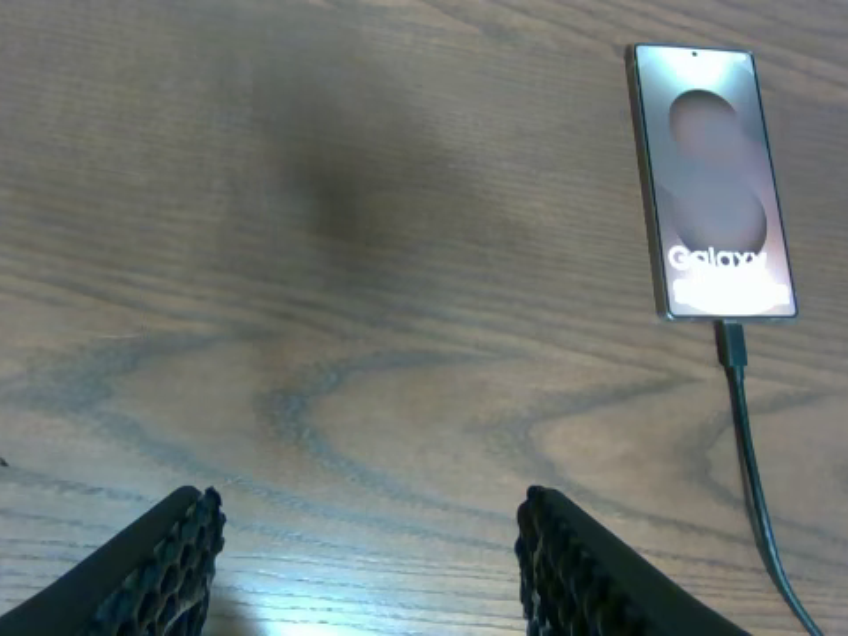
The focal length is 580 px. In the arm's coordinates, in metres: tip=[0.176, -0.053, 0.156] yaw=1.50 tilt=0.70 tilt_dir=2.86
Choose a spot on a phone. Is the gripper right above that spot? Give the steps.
Phone: at (712, 211)
Spot straight below the gripper: (301, 477)
Offset right in the image: about 0.215 m
Offset up in the image: about 0.140 m
Image right, in the arm's axes = (cos(yaw), sin(yaw)) = (cos(1.50), sin(1.50)) = (0.071, 0.997)
Image up, in the arm's axes = (-sin(yaw), cos(yaw)) = (-0.997, 0.071)
Move = offset right * image right + offset up * image up = 0.215 * (0.071, 0.997) + 0.140 * (-0.997, 0.071) = (-0.124, 0.224) m
Target = tip + move = (0.176, -0.053) + (-0.124, 0.224) = (0.052, 0.171) m
Distance to move = sqrt((-0.124)^2 + 0.224^2) = 0.256 m
Lined up (within 0.02 m)? 0.256 >= 0.02, so no
